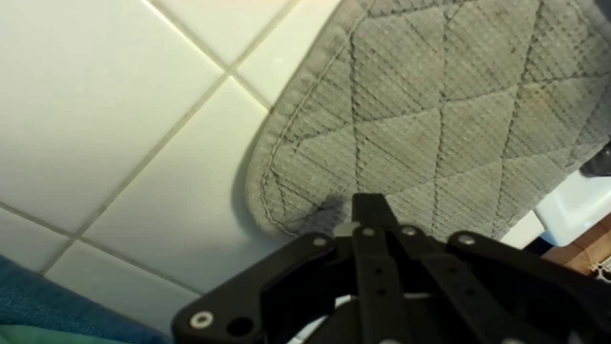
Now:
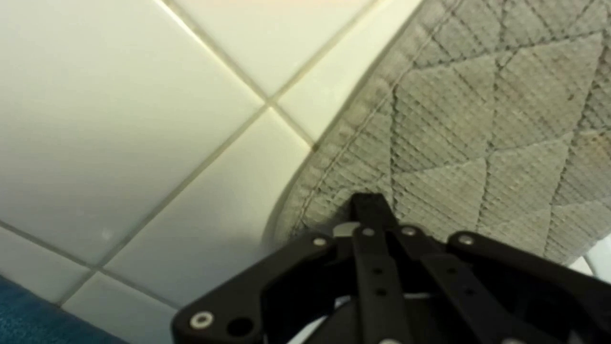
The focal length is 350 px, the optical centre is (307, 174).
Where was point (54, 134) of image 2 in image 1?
[25, 107]
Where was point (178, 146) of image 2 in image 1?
[145, 116]
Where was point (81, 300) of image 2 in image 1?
[63, 269]
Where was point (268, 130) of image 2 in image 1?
[229, 98]
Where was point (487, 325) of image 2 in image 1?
on the gripper
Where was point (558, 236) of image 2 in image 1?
[510, 188]
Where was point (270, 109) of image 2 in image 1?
[230, 77]
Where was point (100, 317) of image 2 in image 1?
[82, 285]
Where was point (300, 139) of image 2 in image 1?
[261, 106]
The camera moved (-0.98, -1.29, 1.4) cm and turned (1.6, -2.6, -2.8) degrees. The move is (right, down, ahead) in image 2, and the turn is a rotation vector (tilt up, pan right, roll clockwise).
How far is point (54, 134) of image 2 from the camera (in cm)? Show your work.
In image 1: (25, 107)
Lens distortion: small
With the camera's turn undone = (25, 107) rotated by (-1.6, 2.6, 2.8) degrees = (55, 106)
Shift in y = 106 − 134 = -28 px
Pixels from centre = 106 − 174 = -68 px
Depth = (focal length × move down − pixels from centre × move ahead) ÷ shift = (350 × (-1.29) − (-68) × 1.4) ÷ (-28) = (-451.5 − (-95.2)) ÷ (-28) = -356.3 ÷ (-28) = 12.7 cm
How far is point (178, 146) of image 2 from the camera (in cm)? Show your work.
In image 1: (145, 116)
Lens distortion: small
With the camera's turn undone = (145, 116) rotated by (-1.6, 2.6, 2.8) degrees = (167, 120)
Shift in y = 120 − 146 = -26 px
Pixels from centre = 120 − 174 = -54 px
Depth = (focal length × move down − pixels from centre × move ahead) ÷ shift = (350 × (-1.29) − (-54) × 1.4) ÷ (-26) = (-451.5 − (-75.6)) ÷ (-26) = -375.9 ÷ (-26) = 14.5 cm
